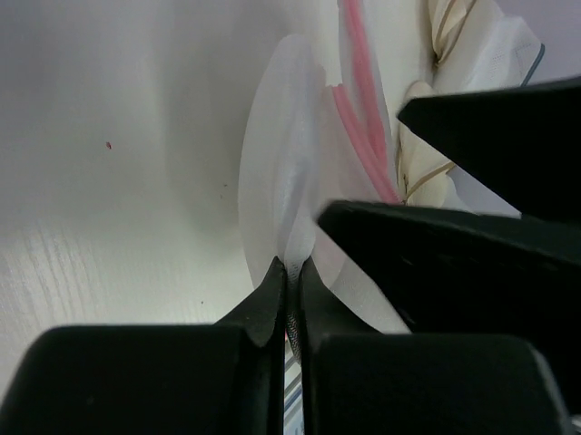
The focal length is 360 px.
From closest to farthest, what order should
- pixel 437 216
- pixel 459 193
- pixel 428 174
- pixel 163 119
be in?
1. pixel 437 216
2. pixel 163 119
3. pixel 428 174
4. pixel 459 193

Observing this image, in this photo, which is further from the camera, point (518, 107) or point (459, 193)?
point (459, 193)

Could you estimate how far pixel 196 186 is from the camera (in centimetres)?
22.5

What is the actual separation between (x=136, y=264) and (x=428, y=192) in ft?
1.342

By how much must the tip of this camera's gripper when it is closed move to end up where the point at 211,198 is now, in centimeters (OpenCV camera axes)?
(-5.4, -3.3, 8.7)

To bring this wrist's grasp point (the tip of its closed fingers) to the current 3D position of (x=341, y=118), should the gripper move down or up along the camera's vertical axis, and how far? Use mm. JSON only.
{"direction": "up", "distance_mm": 67}

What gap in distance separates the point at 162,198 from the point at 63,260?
0.197ft

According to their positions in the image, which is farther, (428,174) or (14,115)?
(428,174)

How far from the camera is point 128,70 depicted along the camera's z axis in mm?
177

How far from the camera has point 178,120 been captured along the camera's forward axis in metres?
0.206

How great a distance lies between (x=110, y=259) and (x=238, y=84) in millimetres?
138

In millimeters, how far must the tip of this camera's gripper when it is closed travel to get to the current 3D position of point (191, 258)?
105

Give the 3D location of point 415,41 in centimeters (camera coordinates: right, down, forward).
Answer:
(16.6, -24.8, 49.0)

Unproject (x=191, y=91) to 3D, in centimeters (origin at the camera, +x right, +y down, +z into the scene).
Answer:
(-6.2, -7.6, 21.0)

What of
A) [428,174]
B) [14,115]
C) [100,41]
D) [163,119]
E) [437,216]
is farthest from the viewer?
[428,174]

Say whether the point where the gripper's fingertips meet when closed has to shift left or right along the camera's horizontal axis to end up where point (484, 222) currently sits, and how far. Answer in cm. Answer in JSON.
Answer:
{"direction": "right", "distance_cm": 4.9}

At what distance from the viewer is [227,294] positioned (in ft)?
0.869

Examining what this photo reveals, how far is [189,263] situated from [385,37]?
346 mm

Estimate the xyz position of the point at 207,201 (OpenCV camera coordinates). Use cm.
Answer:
(-5.8, -1.2, 23.4)

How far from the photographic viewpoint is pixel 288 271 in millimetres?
126

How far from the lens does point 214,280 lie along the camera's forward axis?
252 mm

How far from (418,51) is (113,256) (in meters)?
0.492

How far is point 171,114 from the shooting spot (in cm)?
20.2

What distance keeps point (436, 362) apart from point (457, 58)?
571 mm

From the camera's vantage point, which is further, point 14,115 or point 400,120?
point 400,120

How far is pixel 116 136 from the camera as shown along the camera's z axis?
17.8 centimetres

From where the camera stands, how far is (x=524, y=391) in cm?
3.0
